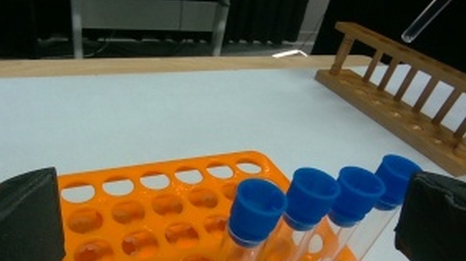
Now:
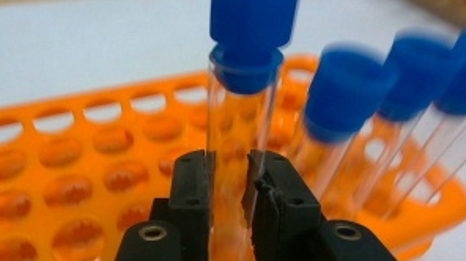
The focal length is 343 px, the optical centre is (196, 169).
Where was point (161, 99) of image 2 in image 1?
[130, 184]
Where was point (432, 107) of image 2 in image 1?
[329, 217]
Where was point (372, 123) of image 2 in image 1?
[284, 227]
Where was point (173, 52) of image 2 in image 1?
[145, 134]
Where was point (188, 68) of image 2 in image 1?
[156, 149]
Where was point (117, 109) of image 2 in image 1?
[91, 189]
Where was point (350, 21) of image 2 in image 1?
[299, 115]
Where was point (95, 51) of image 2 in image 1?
[74, 128]
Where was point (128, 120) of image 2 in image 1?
[100, 202]
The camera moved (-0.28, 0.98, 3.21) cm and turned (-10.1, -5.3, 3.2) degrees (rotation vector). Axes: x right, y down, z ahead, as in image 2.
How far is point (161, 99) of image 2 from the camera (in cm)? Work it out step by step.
Match in image 1: (130, 184)
Lens distortion: small
Without the rotation = (130, 184) rotated by (10.1, 5.3, -3.2) degrees = (161, 126)
Shift in y = 126 − 99 = 27 px
Pixels from centre = 126 − 169 = -43 px
Depth = (focal length × move down − pixels from centre × move ahead) ÷ shift = (343 × 0.98 − (-43) × 3.21) ÷ 27 = (336.14 − (-138.03)) ÷ 27 = 474.17 ÷ 27 = 17.6 cm
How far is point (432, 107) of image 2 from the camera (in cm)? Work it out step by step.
Match in image 1: (329, 217)
Lens distortion: small
Without the rotation = (329, 217) rotated by (10.1, 5.3, -3.2) degrees = (367, 148)
Shift in x = 367 − 432 = -65 px
Pixels from centre = 367 − 196 = 171 px
Depth = (focal length × move right − pixels from centre × move ahead) ÷ shift = (343 × (-0.28) − 171 × 3.21) ÷ (-65) = (-96.04 − 548.91) ÷ (-65) = -644.95 ÷ (-65) = 9.9 cm
